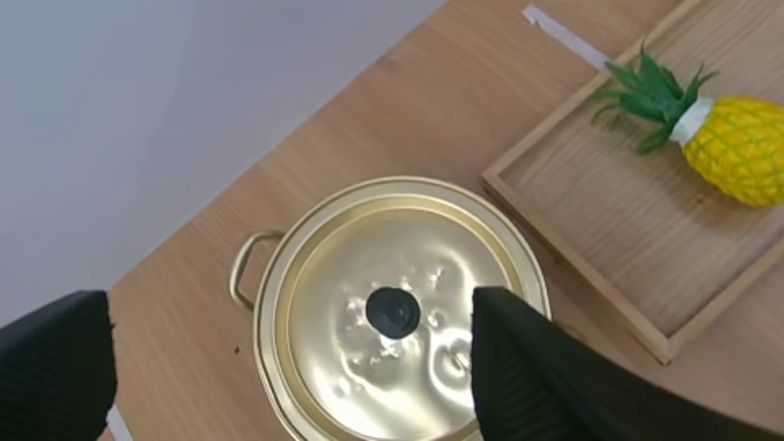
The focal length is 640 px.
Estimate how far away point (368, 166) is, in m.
0.494
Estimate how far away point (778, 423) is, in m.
0.349
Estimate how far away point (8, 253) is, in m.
0.422
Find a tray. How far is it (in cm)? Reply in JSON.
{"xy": [591, 197], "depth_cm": 42.4}
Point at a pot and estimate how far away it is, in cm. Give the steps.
Location: (387, 329)
Endpoints: (268, 397), (537, 265)
Size in the image = √((537 - 268)² + (397 - 265)²) = 300 px
Physical size ≈ 16.9 cm
Distance = focal length · physical size / size in the image = 640 · 16.9 / 300 = 36.1 cm
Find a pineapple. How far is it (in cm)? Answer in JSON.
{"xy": [745, 147], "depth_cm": 35.5}
